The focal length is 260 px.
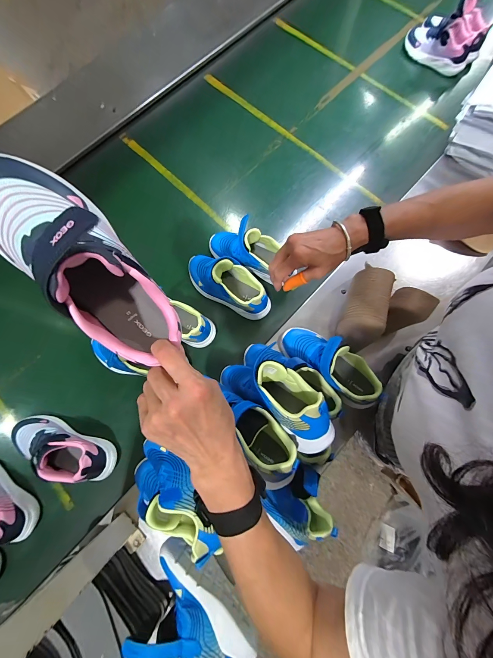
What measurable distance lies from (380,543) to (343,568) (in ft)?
0.577

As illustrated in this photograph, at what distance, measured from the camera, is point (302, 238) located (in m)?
0.368

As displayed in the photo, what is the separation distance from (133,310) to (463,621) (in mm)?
317

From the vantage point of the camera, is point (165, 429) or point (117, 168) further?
point (117, 168)

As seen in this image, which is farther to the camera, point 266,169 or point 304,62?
point 304,62

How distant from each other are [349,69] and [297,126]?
298 mm

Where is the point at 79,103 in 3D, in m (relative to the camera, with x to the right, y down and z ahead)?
(-0.505, -0.679, 0.790)

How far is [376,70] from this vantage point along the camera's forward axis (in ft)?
2.789

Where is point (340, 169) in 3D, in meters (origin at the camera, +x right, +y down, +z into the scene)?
(0.274, -0.466, 0.765)

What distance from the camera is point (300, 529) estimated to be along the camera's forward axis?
1.371 ft

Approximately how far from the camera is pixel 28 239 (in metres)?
0.214

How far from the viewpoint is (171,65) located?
3.103 feet

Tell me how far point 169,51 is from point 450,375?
130.6 centimetres

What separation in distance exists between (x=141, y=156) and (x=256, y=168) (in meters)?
0.349

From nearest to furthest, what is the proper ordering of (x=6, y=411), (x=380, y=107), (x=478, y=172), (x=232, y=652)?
(x=232, y=652) → (x=6, y=411) → (x=478, y=172) → (x=380, y=107)

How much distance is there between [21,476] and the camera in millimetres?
571

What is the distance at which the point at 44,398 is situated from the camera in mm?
602

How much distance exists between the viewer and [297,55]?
869 millimetres

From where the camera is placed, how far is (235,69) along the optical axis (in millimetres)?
830

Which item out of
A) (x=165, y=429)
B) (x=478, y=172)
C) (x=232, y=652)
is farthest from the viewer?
(x=478, y=172)

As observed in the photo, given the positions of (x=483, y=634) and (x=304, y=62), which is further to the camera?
(x=304, y=62)

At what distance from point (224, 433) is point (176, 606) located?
1.314 feet

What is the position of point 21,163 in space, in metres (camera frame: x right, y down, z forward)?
(-0.191, -0.141, 0.223)
